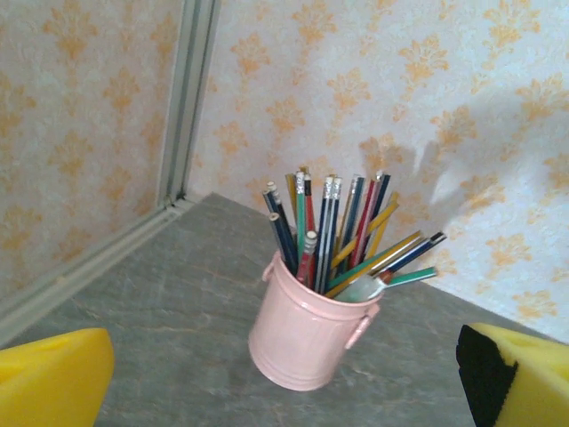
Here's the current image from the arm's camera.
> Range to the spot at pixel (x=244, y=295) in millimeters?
403 mm.
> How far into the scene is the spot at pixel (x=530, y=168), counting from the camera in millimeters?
433 mm.
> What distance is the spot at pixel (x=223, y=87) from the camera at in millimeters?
512 mm.
